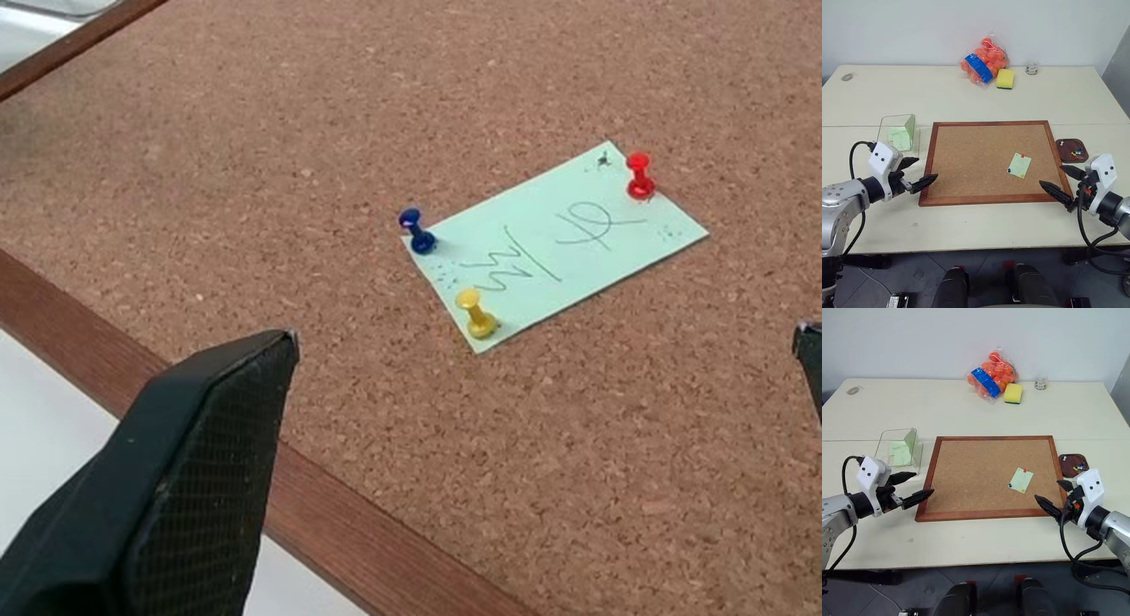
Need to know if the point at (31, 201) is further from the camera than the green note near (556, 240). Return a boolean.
true

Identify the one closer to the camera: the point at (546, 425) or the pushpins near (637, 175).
point at (546, 425)

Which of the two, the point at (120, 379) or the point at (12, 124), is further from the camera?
point at (12, 124)

